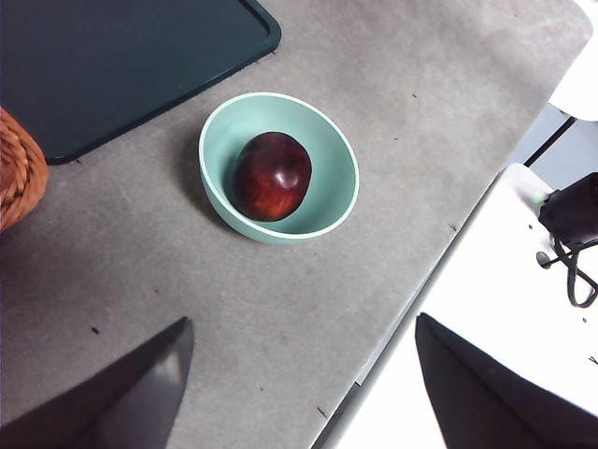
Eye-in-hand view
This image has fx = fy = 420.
Between the plum at (271, 175) and the green bowl at (337, 200), my fingertips are closest to the plum.
